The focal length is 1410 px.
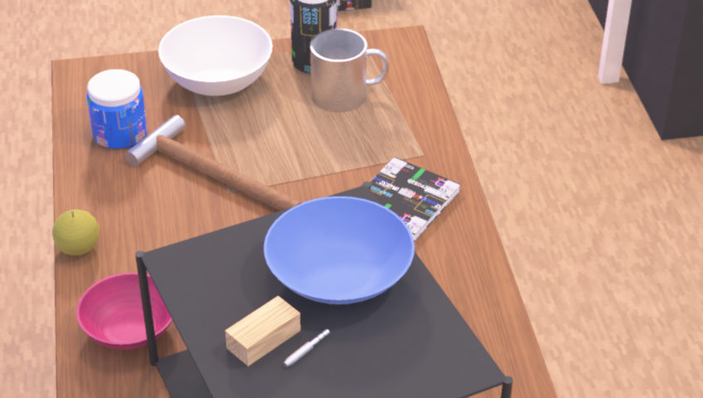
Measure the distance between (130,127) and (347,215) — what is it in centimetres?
55.3

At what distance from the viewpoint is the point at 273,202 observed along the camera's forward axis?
205.9cm

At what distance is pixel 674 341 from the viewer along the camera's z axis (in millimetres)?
2997

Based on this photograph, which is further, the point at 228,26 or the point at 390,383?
the point at 228,26

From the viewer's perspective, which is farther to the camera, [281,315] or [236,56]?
[236,56]

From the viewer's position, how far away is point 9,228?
325.8 centimetres

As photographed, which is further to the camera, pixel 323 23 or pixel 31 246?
pixel 31 246

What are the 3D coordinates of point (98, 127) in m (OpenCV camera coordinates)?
(-0.387, -0.109, 2.153)

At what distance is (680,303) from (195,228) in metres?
1.42

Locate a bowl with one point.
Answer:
(339,249)

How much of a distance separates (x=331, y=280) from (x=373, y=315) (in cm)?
7.3

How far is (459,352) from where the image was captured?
1597 millimetres

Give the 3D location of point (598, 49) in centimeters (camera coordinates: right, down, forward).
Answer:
(66.5, -40.2, 379.3)

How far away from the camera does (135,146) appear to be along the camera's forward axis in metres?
2.14

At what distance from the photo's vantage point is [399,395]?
1549 millimetres

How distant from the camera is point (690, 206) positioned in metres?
3.32

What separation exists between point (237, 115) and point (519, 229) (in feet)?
3.89

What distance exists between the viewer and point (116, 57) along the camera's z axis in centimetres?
235.8
